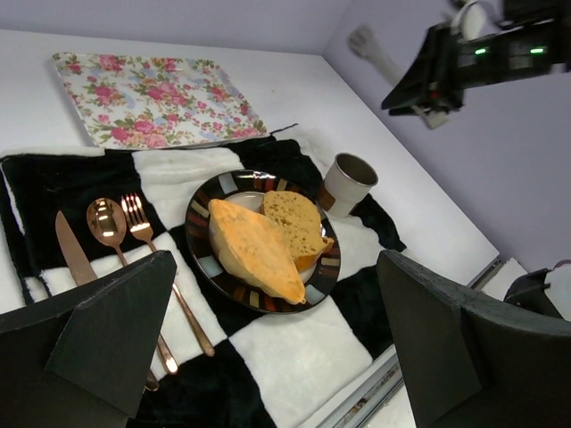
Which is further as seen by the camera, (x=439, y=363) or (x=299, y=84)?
(x=299, y=84)

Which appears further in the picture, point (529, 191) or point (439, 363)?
point (529, 191)

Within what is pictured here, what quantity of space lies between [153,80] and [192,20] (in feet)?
0.618

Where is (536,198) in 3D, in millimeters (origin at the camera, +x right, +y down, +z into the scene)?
(518, -43, 720)

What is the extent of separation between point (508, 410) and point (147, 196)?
1.428 feet

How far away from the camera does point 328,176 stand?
0.547 m

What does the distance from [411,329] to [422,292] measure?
1.6cm

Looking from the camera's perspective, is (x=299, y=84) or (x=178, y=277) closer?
(x=178, y=277)

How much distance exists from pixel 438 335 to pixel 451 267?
62.7 centimetres

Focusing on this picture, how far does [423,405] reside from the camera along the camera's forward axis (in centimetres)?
10.0

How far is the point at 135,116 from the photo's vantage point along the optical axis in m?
0.525

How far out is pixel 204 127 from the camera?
22.83 inches

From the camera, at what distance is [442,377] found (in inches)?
3.44

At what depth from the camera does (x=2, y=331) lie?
64 mm

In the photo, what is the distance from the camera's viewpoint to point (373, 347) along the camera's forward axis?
0.458 meters

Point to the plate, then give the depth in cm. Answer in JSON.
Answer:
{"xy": [203, 217], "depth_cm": 44.3}

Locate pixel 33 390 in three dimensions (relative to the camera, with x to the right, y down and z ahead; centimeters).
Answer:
(-5.0, 3.4, 6.8)

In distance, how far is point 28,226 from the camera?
13.66 inches
